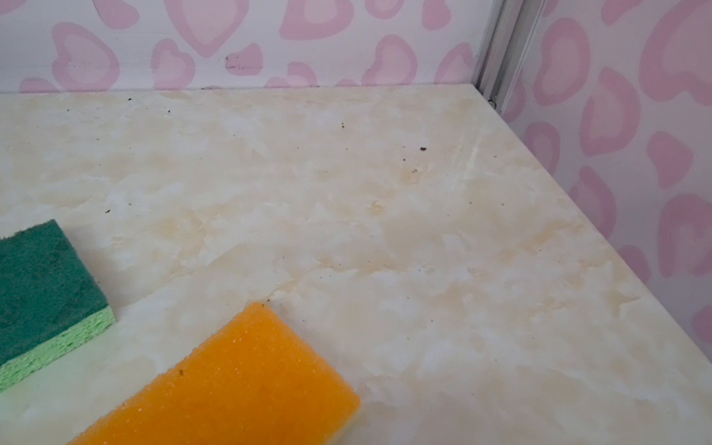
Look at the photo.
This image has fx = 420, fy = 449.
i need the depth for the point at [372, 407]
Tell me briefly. 19.6cm from the camera.
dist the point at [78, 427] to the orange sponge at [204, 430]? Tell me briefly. I'd say 6.2cm.
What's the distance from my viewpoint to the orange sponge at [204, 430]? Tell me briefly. 16.0cm or so.
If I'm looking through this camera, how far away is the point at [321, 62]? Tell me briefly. Somewhere near 43.8cm.
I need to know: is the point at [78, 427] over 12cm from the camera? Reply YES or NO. YES.
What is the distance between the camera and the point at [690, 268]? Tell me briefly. Roughly 31.3cm from the viewpoint.
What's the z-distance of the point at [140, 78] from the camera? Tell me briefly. Looks like 40.2cm.
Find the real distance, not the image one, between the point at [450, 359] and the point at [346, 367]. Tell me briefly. About 5.4cm, straight-line.
